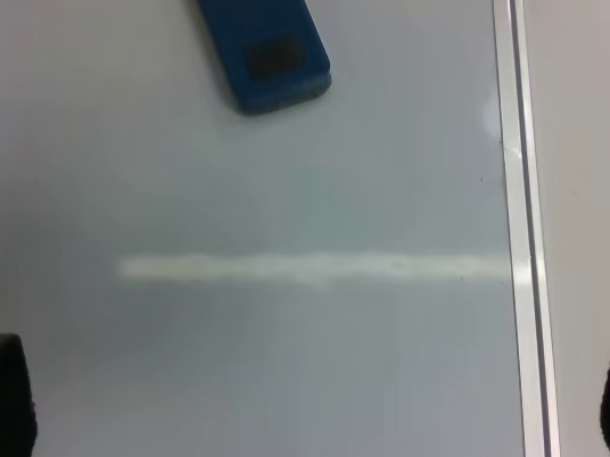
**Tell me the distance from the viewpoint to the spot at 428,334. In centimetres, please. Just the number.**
36.1

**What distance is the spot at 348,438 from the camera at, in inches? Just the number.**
13.5

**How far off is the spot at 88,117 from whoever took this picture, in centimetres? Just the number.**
38.9

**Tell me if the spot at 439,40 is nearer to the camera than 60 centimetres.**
yes

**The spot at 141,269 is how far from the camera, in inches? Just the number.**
14.4

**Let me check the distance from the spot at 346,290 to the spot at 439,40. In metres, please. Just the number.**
0.161

